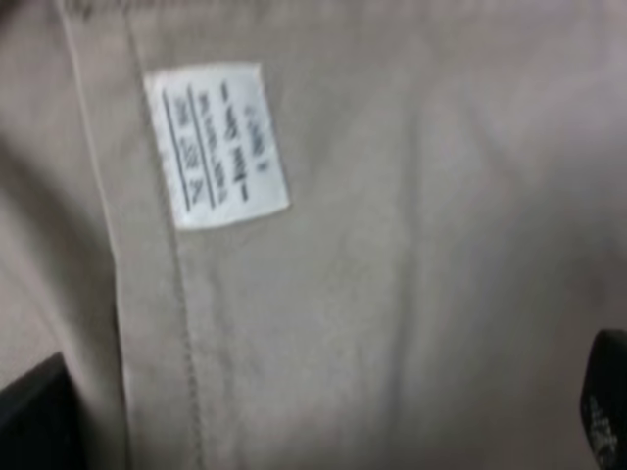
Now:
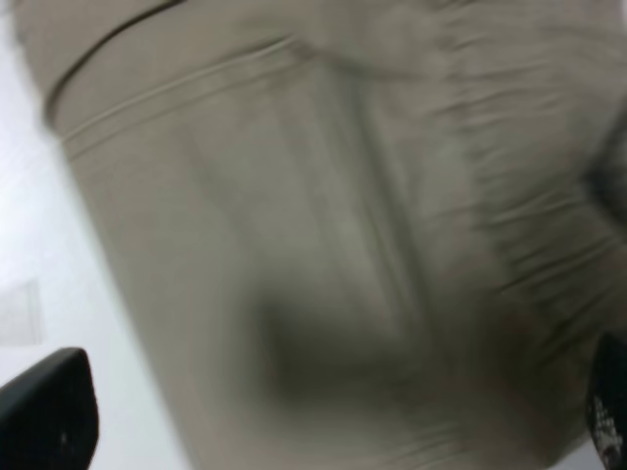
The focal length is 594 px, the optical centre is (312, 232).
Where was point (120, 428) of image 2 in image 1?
out of view
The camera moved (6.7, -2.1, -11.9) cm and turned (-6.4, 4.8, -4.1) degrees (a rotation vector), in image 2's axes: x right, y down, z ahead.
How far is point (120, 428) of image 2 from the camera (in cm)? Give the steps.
Match in image 1: out of view, so can't triangulate
Depth ≈ 24.9 cm
